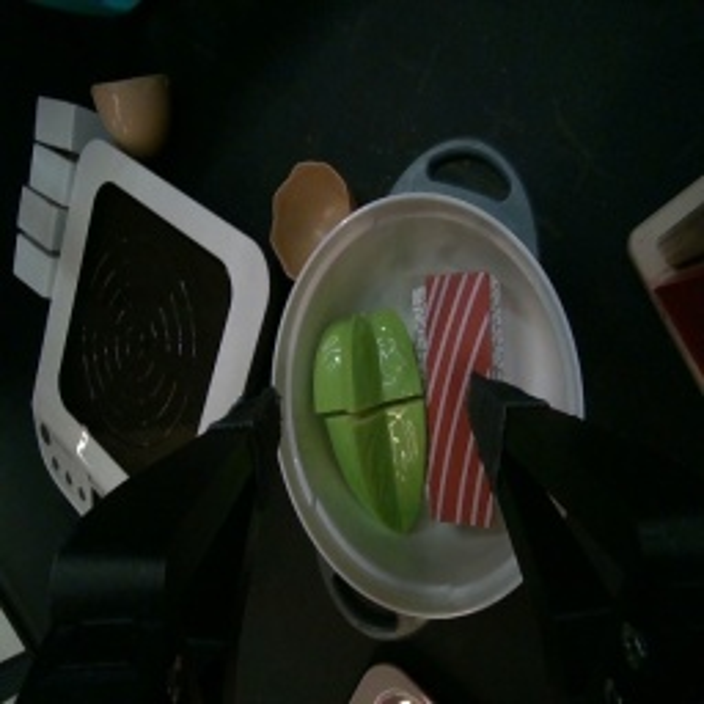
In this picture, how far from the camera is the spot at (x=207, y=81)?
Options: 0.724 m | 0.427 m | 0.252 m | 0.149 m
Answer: 0.252 m
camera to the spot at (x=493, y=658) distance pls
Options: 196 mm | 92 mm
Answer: 196 mm
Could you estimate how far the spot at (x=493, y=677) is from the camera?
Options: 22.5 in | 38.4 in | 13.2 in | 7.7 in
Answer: 7.7 in
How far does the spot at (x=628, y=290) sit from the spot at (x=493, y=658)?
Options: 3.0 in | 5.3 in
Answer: 5.3 in
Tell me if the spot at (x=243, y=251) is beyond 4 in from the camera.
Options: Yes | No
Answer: Yes
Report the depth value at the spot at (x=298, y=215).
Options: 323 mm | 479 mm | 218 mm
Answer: 218 mm
